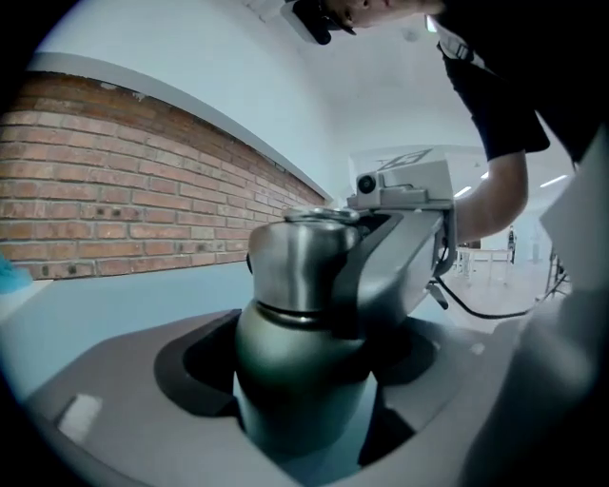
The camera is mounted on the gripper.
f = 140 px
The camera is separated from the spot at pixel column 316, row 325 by 6.9 cm.
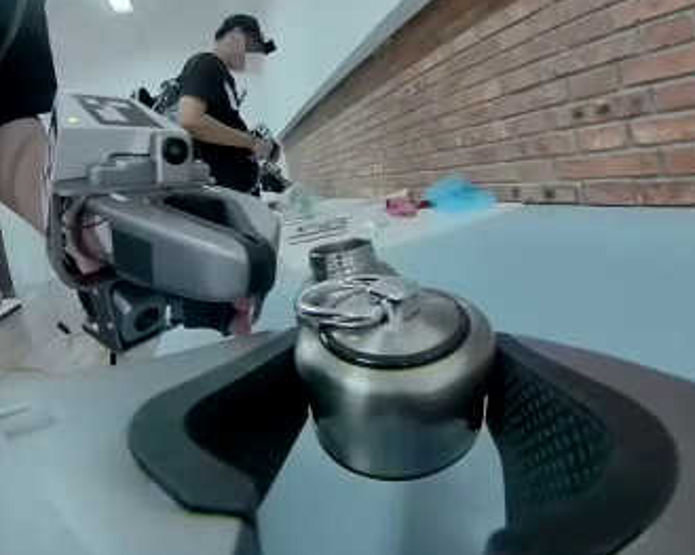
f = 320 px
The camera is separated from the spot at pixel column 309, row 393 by 9.0 cm.
